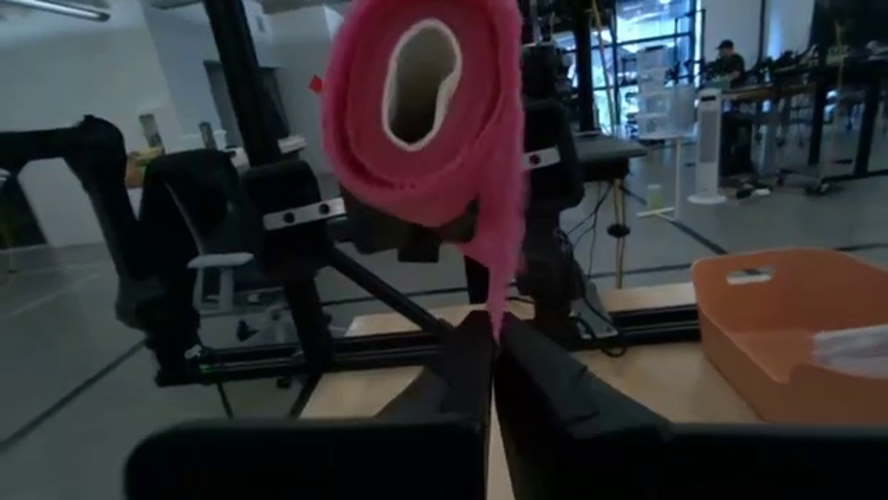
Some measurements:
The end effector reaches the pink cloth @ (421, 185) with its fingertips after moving 16 millimetres left, 36 millimetres up and 5 millimetres back.
